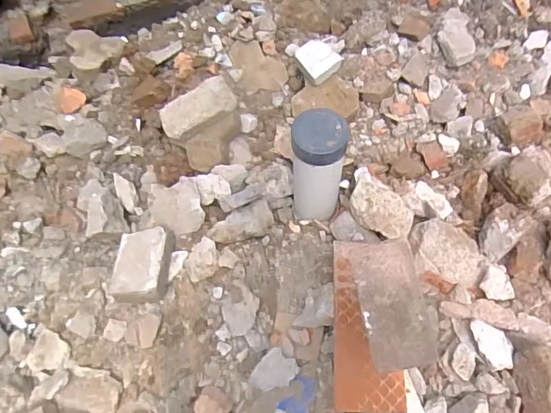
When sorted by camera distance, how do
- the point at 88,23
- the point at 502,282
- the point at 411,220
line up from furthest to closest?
the point at 88,23 > the point at 411,220 > the point at 502,282

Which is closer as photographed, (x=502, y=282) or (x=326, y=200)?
(x=502, y=282)

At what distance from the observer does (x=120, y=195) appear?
1.31m

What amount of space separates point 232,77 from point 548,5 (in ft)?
3.69

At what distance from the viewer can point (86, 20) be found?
168.9 centimetres

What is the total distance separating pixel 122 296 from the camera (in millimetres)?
1118

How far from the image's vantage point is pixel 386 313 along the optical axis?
76.7 cm

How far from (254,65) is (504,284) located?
944 millimetres

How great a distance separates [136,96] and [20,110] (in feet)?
1.25

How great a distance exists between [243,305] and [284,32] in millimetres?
907

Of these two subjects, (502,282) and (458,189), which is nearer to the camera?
(502,282)

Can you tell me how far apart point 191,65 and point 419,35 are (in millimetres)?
717

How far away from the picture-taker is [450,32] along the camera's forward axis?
142.4cm

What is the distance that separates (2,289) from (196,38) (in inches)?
34.41

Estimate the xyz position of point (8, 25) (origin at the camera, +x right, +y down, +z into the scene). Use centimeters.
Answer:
(-86.8, -59.3, 163.5)

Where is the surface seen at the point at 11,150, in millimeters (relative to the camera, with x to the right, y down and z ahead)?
(-746, -161, 1423)

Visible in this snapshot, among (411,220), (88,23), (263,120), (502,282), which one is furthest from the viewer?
(88,23)

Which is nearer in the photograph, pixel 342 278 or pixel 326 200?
pixel 342 278

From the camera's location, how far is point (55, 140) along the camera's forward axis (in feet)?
4.73

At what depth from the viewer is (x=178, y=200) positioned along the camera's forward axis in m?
1.23

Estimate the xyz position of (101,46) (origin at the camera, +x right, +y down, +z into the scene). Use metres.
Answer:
(-0.590, -0.550, 1.677)

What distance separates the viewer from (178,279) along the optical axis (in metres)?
1.16

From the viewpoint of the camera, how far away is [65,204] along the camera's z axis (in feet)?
4.36
